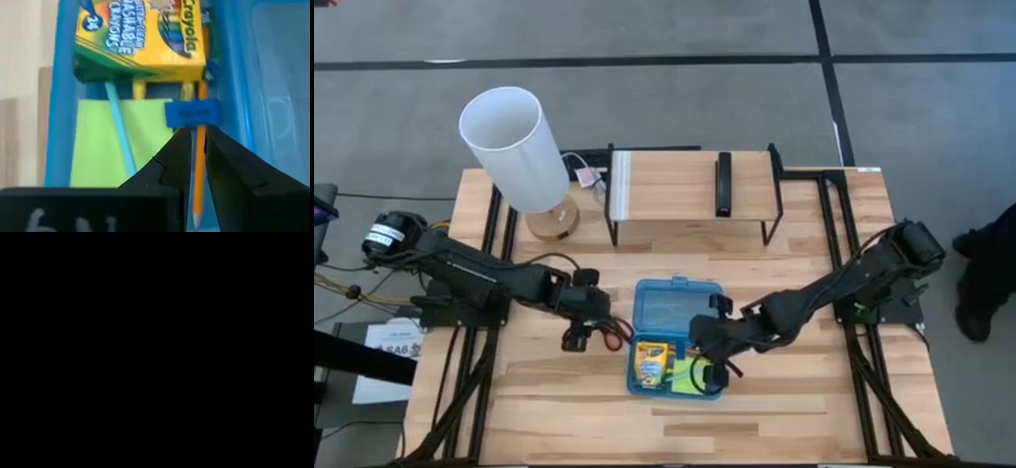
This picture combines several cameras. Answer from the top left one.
> Are my finger tips less than 4 cm off from the teal pen at 119,136? True or false?
False
> Are my finger tips less than 5.4 cm off from the small blue eraser at 193,112? True or false?
False
> Are my finger tips less than 6 cm off from the yellow-green crayon box at 138,32? True or false?
False
